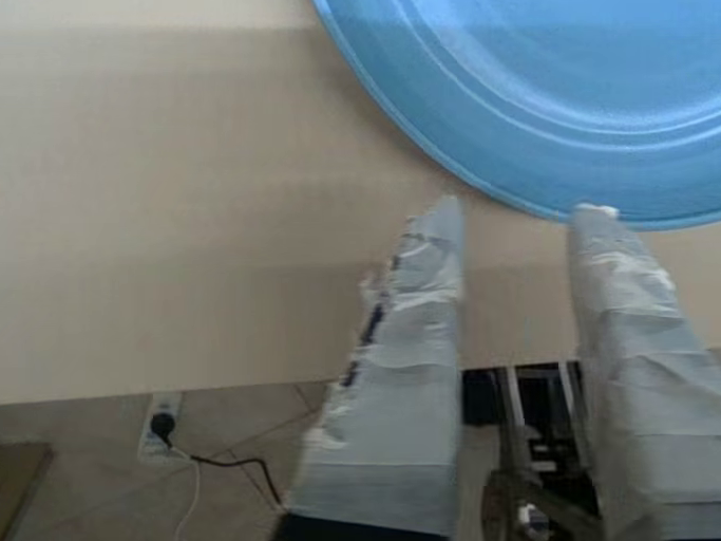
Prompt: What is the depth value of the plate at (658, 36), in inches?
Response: Approx. 7 in

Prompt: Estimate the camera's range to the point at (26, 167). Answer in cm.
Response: Approx. 20 cm

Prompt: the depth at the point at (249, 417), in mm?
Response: Approx. 1352 mm

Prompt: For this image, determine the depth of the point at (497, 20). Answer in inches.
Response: Approx. 7 in

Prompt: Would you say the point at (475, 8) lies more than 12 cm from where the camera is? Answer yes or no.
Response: Yes

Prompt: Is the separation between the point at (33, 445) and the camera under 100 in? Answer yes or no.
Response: Yes

